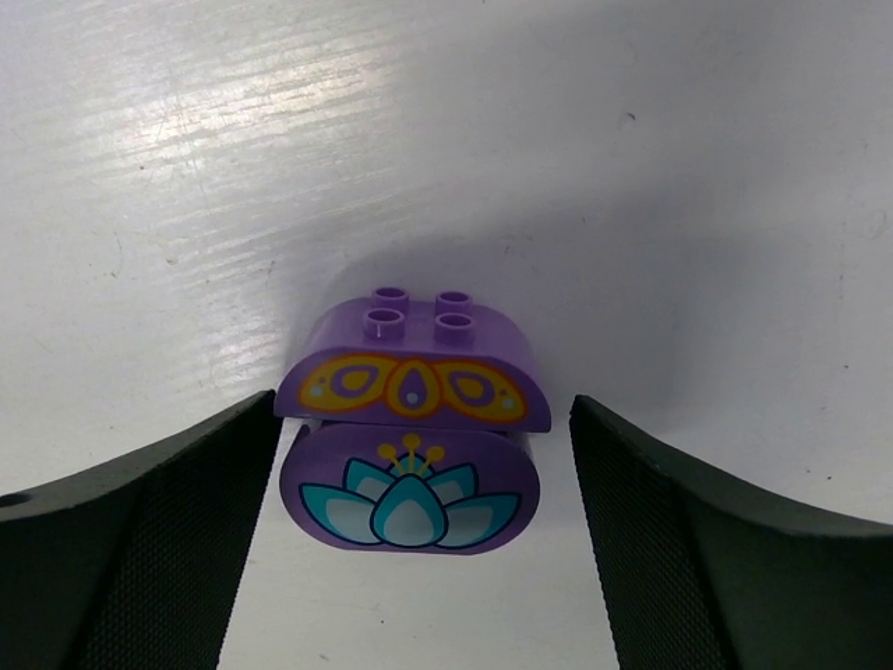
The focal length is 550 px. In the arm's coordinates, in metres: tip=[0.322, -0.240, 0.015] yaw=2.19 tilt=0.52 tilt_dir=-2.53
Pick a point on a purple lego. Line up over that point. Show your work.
Purple lego: pixel (392, 359)
Spot straight below the gripper: (422, 403)
Gap right in the image ~ -0.004 m
Gap up in the image ~ 0.026 m
Image right, in the arm's axes = (cos(yaw), sin(yaw)) = (cos(2.19), sin(2.19)) = (-0.580, 0.814)
Image up, in the arm's axes = (-sin(yaw), cos(yaw)) = (-0.814, -0.580)
Move = gap right * image right + gap up * image up = -0.004 * (-0.580, 0.814) + 0.026 * (-0.814, -0.580) = (-0.019, -0.018) m
New position = tip + move = (0.322, -0.240) + (-0.019, -0.018) = (0.303, -0.258) m
Distance to move = sqrt((-0.019)**2 + (-0.018)**2) = 0.026 m
Lined up before the move (within 0.02 m)? 0.026 >= 0.02, so no
